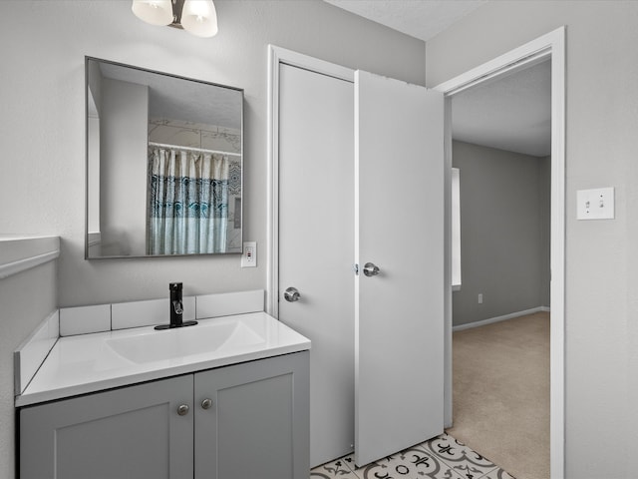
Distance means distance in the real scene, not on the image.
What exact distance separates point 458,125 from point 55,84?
359 centimetres

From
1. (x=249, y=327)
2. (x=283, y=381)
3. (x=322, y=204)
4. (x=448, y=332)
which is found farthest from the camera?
(x=448, y=332)

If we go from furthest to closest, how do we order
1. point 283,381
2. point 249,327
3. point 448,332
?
point 448,332
point 249,327
point 283,381

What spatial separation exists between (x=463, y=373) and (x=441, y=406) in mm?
1115

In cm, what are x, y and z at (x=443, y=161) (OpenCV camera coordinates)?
(71, -45, 201)

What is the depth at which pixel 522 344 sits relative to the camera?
149 inches

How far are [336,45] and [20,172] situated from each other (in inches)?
60.4

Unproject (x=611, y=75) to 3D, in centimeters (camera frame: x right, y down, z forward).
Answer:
(114, -64, 137)

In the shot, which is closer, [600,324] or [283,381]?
[283,381]

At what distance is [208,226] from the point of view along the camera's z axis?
1545 mm

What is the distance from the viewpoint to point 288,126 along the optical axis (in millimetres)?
1708

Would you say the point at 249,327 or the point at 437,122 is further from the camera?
the point at 437,122

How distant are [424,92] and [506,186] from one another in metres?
3.54

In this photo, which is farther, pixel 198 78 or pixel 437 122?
pixel 437 122

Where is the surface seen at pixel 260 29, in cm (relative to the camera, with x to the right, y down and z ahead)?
(-28, -99, 167)

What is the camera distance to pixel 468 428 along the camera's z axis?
2131mm

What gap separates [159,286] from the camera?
1469mm

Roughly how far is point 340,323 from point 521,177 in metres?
4.46

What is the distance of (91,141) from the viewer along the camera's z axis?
1320 millimetres

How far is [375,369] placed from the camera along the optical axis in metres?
1.78

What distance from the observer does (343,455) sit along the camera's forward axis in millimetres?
1841

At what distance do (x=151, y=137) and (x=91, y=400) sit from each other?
980mm

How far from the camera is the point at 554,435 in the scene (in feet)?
5.08
